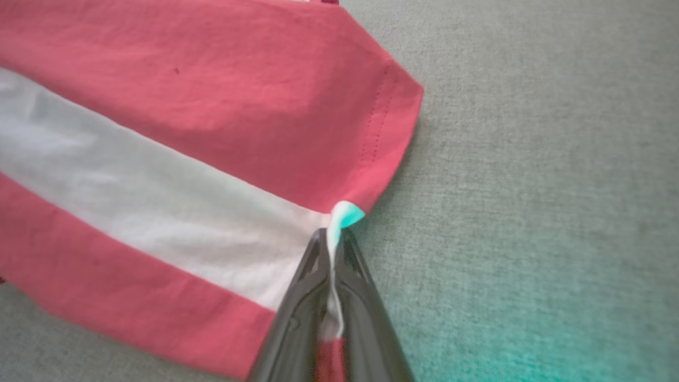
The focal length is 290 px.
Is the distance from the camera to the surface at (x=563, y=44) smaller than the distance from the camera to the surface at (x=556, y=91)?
No.
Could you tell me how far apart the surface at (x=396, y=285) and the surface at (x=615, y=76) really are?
Straight line: 0.127 m.
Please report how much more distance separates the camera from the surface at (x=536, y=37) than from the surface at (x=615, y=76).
That's about 0.031 m.
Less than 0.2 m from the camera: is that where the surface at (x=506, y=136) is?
Yes.
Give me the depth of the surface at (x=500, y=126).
That's 0.112 m.
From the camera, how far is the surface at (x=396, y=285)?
Its depth is about 0.082 m.
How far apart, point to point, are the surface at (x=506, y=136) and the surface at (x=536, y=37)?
Straight line: 0.080 m.
